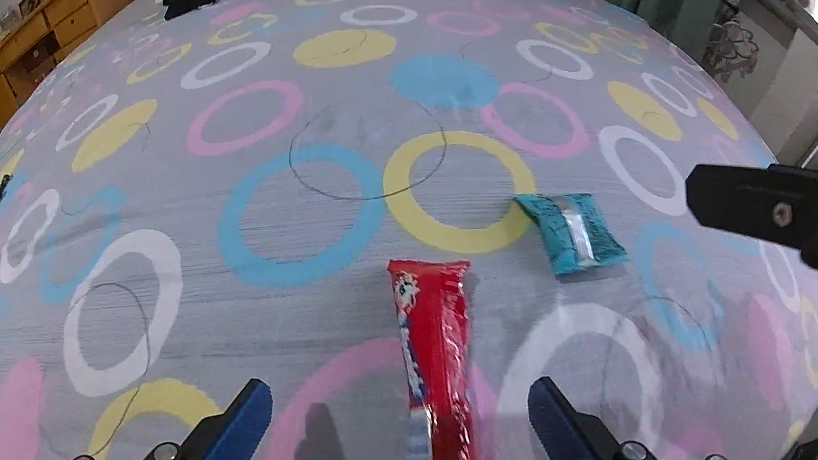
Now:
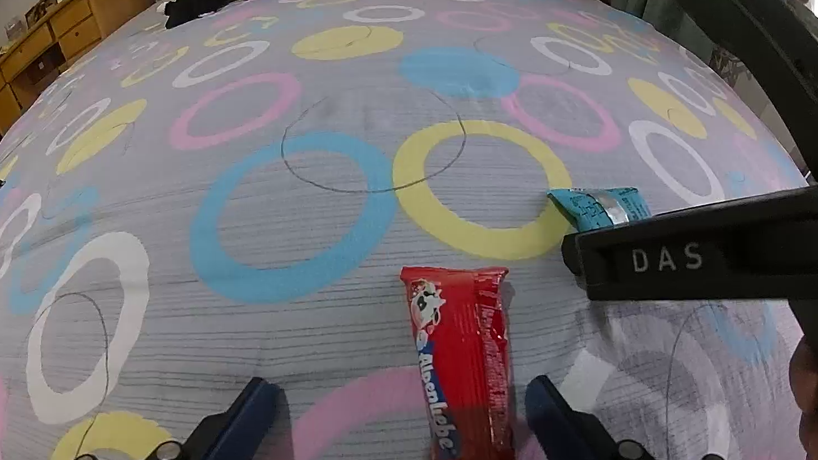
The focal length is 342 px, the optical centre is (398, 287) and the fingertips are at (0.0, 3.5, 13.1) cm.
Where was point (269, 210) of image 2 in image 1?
[282, 214]
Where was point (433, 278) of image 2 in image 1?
[411, 271]
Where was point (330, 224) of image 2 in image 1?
[332, 227]
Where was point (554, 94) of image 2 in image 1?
[531, 102]
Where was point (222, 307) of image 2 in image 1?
[249, 292]
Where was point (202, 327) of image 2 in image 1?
[233, 309]
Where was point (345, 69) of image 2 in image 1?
[342, 79]
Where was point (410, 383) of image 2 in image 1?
[394, 349]
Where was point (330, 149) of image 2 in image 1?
[330, 159]
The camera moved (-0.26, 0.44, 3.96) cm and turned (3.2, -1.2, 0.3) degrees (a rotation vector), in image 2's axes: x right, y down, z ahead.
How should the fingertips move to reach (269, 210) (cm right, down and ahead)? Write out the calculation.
In image 1: (282, 214)
Lens distortion: small
Corrected for the turn = (282, 214) rotated by (-3.2, 1.2, -0.3) degrees = (291, 235)
Shift in y = 235 - 210 = 25 px
Pixels from centre = 235 - 287 = -52 px
Depth = (focal length * move down - pixels from centre * move ahead) / shift = (342 * 0.44 - (-52) * 3.96) / 25 = (150.48 - (-205.92)) / 25 = 356.4 / 25 = 14.3 cm
Right of the camera ~ -5.8 cm
Down from the camera ~ -3.4 cm
From the fingertips = (right, down, depth) - fingertips = (-5.8, -3.4, 14.3) - (0.0, 3.5, 13.1) = (-5.8, -6.9, 1.2) cm
Between the fingers? no
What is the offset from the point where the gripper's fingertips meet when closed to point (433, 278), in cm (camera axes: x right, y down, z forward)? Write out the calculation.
In image 1: (411, 271)
Lens distortion: small
Corrected for the turn = (411, 271) rotated by (-3.2, 1.2, -0.3) degrees = (418, 290)
Shift in x = 418 - 433 = -15 px
Pixels from centre = 418 - 398 = 20 px
Depth = (focal length * move right - pixels from centre * move ahead) / shift = (342 * (-0.26) - 20 * 3.96) / (-15) = (-88.92 - 79.2) / (-15) = -168.12 / (-15) = 11.2 cm
Right of the camera = (x - centre x) * depth / focal length = (433 - 398) * 11.2 / 342 = 1.1 cm
Down from the camera = (y - centre y) * depth / focal length = (278 - 287) * 11.2 / 342 = -0.3 cm
From the fingertips = (right, down, depth) - fingertips = (1.1, -0.3, 11.2) - (0.0, 3.5, 13.1) = (1.1, -3.8, -1.9) cm
Between the fingers? no
